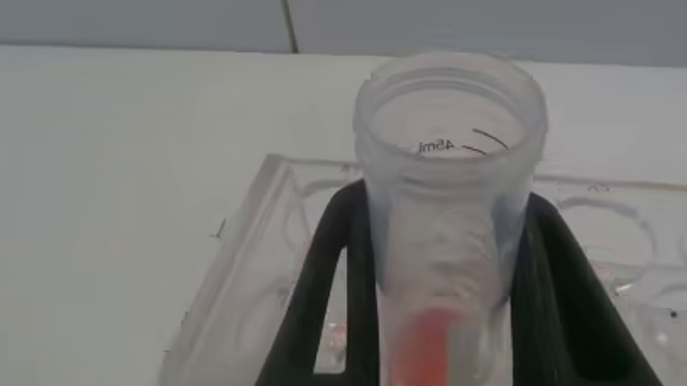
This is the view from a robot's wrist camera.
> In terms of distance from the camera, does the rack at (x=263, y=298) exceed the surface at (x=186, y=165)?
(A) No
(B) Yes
(A) No
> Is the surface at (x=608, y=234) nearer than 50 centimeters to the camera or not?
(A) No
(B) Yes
(B) Yes
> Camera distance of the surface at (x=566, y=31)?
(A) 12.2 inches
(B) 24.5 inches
(A) 12.2 inches
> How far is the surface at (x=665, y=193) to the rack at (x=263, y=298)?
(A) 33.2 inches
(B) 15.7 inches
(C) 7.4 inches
(C) 7.4 inches
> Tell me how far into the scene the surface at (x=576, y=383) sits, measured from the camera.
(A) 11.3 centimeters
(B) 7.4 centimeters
(B) 7.4 centimeters
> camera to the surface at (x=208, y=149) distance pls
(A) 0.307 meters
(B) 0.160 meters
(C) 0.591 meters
(A) 0.307 meters
